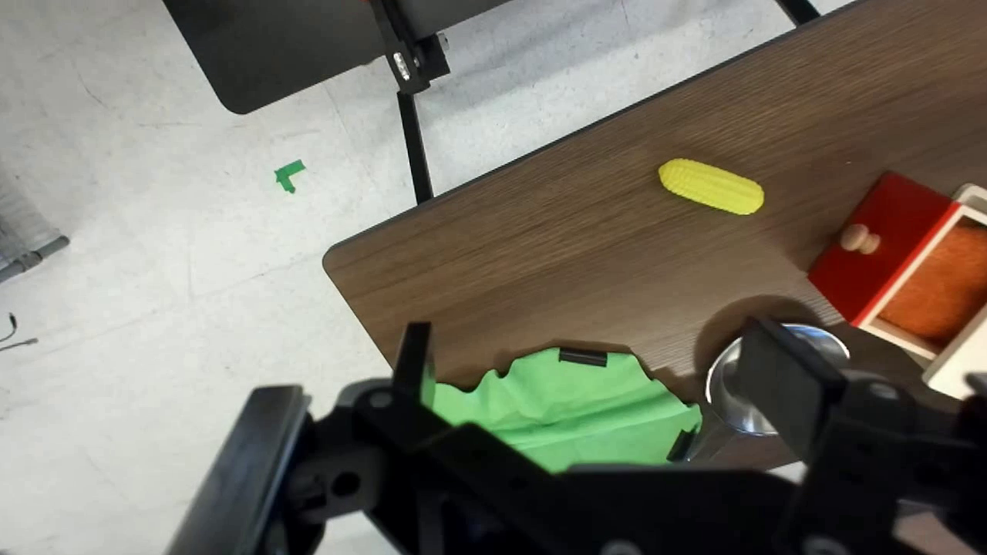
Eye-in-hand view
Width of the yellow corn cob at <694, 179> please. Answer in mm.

30

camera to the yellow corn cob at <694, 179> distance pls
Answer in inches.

18.3

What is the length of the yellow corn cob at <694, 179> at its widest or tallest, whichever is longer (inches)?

3.5

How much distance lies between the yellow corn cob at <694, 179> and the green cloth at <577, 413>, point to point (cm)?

28.7

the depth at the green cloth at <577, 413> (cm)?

62.0

